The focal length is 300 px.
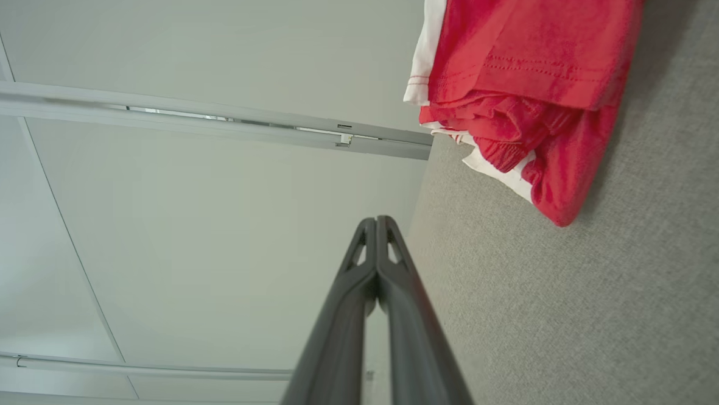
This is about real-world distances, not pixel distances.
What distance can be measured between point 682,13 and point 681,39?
1.0 centimetres

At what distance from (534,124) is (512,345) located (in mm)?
147

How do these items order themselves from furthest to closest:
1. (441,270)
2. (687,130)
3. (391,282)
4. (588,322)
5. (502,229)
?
(441,270) → (502,229) → (588,322) → (687,130) → (391,282)

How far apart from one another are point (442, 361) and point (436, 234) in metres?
0.28

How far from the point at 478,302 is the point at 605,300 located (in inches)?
4.25

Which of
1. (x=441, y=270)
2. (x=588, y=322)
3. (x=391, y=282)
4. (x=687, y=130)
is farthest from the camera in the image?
(x=441, y=270)

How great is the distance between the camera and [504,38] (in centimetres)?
13.9

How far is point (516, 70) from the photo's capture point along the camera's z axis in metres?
0.14

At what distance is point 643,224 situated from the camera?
0.12 m

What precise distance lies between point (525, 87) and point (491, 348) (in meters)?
0.18

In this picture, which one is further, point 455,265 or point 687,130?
point 455,265

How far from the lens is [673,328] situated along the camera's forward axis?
4.39 inches

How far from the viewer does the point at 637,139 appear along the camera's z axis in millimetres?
124

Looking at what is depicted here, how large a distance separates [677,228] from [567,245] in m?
0.05

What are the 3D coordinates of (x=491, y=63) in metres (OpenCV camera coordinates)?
(0.065, -0.069, 0.145)

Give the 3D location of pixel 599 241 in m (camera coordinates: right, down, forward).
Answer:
(0.117, 0.019, 0.141)

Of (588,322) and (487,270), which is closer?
(588,322)

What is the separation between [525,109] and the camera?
0.446 ft

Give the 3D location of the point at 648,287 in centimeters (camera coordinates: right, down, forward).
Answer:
(12.3, 3.6, 12.0)

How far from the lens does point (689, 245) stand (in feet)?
0.35

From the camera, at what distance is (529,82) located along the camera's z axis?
0.431 ft

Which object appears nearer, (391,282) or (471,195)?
(391,282)

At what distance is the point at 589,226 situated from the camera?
0.478 feet
